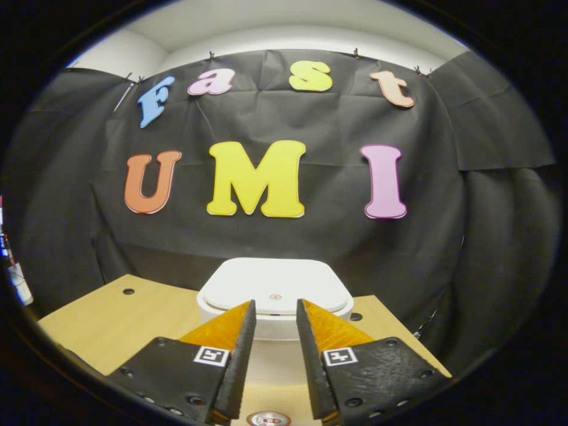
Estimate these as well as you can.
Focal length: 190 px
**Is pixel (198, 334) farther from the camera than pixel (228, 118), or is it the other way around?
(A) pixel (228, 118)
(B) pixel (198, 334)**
A

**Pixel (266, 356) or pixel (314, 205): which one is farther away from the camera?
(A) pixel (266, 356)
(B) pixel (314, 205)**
B

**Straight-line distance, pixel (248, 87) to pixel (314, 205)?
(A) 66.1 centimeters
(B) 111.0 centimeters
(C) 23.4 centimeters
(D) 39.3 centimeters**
A

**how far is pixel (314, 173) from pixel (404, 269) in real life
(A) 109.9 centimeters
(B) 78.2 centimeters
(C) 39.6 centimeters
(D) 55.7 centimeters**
D

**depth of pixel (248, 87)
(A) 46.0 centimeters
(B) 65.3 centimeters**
B

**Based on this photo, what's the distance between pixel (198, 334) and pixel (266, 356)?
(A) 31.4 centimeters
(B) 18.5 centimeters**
B

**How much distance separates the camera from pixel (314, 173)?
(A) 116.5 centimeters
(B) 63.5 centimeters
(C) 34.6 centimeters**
B

